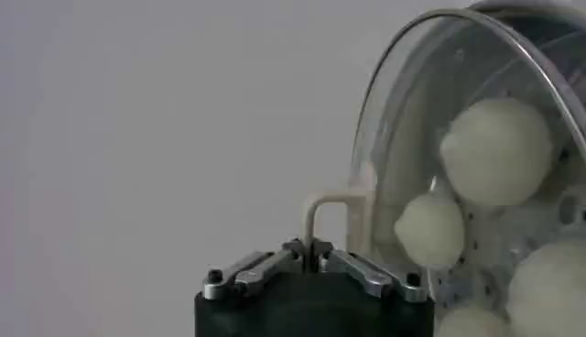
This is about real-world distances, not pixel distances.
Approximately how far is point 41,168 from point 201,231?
0.263m

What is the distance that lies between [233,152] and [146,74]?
0.168 meters

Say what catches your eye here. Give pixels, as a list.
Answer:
- glass cover (440, 156)

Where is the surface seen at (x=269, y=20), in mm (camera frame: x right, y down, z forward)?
(-30, -208, 423)

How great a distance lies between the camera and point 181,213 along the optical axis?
468mm

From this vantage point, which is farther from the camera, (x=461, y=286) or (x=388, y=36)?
(x=388, y=36)

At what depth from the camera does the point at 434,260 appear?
27.2 centimetres

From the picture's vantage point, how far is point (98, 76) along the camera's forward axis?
43.7 centimetres

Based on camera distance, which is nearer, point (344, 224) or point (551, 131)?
point (551, 131)

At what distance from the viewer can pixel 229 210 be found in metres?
0.468

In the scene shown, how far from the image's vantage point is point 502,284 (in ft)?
0.725

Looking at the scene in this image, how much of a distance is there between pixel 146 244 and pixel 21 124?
258 millimetres

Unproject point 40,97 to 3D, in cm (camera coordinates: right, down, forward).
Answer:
(-36.8, -10.5, 44.1)

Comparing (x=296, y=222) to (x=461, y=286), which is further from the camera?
(x=296, y=222)

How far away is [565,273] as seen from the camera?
135 mm

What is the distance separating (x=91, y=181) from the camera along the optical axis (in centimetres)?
46.2

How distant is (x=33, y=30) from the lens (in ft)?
1.401

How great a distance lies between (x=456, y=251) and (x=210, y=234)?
34.6 centimetres
